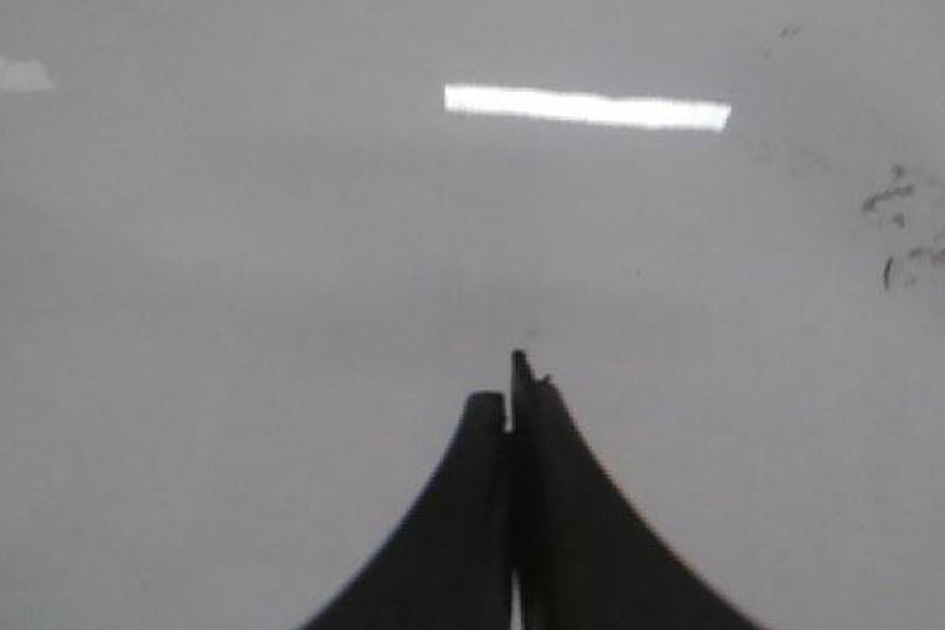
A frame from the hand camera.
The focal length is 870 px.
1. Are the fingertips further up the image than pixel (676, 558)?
Yes.
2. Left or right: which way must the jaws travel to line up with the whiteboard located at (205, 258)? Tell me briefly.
It's left for the whiteboard located at (205, 258).
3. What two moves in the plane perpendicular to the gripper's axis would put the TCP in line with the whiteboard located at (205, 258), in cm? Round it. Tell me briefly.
Go 14 cm left and 9 cm down.
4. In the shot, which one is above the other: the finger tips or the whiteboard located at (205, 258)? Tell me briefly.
In the shot, the whiteboard located at (205, 258) is above the finger tips.
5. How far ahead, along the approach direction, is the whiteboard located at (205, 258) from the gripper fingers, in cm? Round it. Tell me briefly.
Looks like 27 cm.
